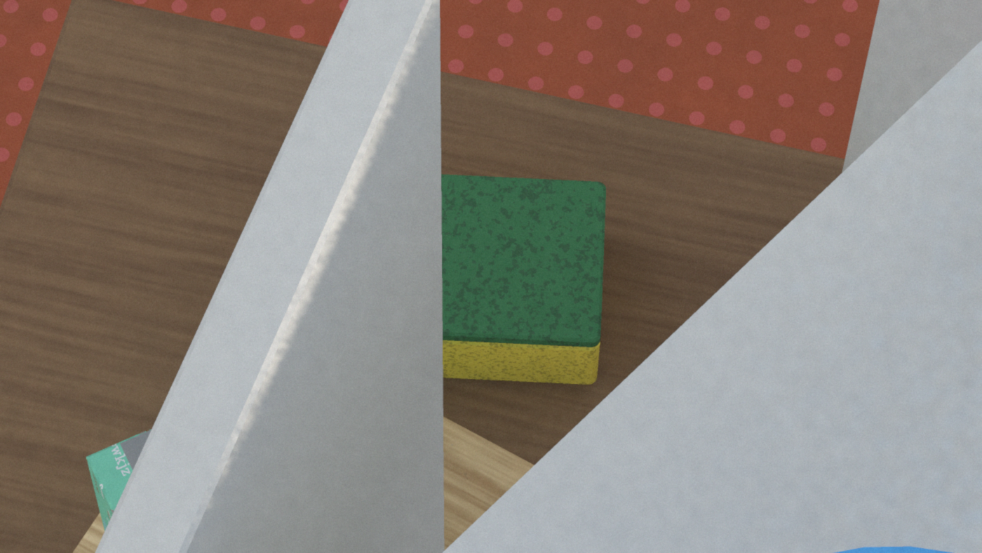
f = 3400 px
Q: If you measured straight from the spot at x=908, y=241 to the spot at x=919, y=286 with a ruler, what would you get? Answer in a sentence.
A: The vector from the spot at x=908, y=241 to the spot at x=919, y=286 has a length of 0.9 cm.
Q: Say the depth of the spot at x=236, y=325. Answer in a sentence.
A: The camera sees the spot at x=236, y=325 at a depth of 57.5 cm.
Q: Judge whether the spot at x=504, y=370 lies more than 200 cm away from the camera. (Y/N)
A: N
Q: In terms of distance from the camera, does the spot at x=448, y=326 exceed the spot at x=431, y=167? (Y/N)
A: Y
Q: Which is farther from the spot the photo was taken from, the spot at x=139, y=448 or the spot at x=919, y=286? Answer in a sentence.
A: Of the two, the spot at x=139, y=448 and the spot at x=919, y=286, the farther is the spot at x=139, y=448.
